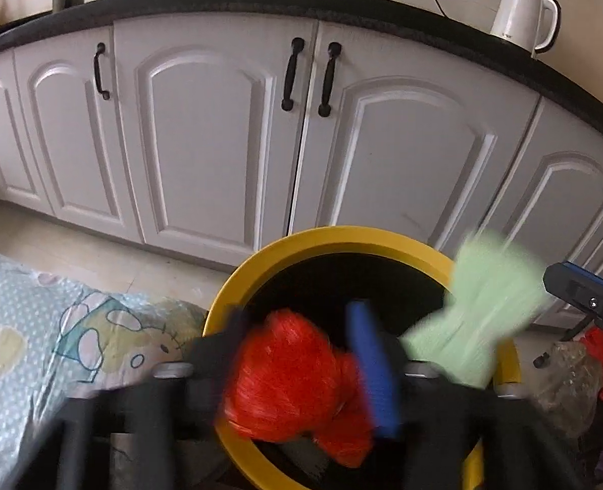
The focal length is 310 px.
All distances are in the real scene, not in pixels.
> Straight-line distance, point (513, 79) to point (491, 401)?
519 mm
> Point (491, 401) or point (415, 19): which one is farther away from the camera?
point (415, 19)
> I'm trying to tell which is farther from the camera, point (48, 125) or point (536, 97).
point (48, 125)
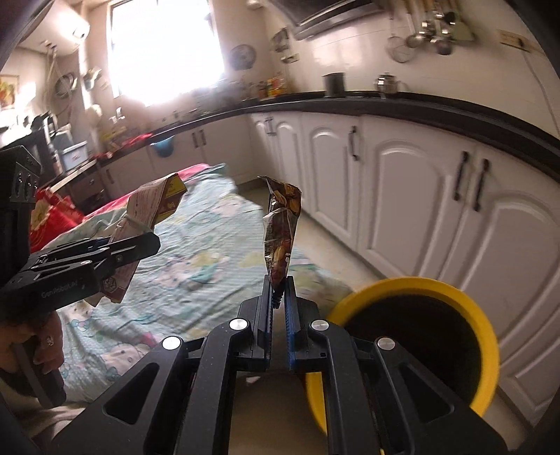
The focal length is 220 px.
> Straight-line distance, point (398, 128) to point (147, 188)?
606 mm
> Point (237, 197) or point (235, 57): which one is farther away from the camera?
point (235, 57)
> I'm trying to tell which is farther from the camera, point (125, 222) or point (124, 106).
point (124, 106)
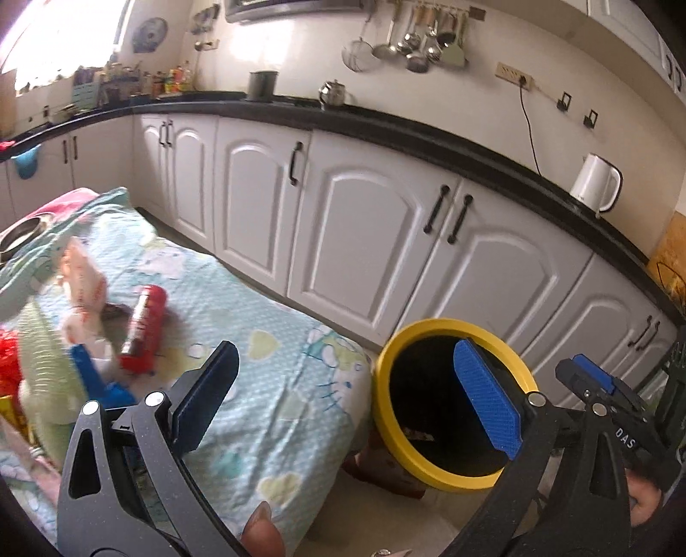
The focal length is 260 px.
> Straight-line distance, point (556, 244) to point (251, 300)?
640 mm
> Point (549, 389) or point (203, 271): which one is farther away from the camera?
point (549, 389)
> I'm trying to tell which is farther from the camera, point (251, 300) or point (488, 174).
point (488, 174)
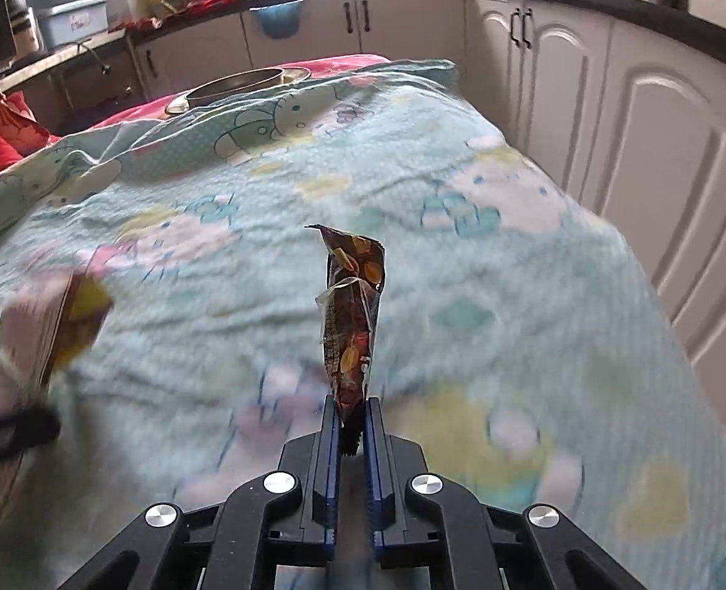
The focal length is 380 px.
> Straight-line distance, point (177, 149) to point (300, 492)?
303 mm
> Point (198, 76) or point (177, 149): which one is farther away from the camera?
point (198, 76)
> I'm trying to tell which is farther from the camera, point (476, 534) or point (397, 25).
point (397, 25)
